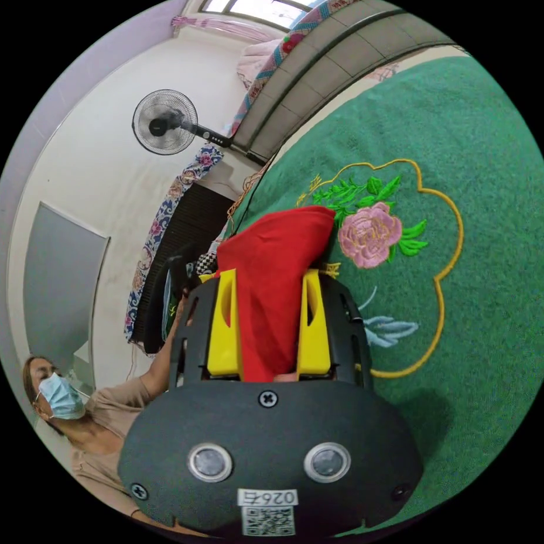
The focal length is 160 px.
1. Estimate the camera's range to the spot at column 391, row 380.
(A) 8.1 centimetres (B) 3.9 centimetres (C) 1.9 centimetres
A
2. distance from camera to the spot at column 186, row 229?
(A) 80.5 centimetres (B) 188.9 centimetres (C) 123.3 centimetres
C
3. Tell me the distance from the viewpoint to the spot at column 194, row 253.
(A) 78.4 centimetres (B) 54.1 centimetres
A
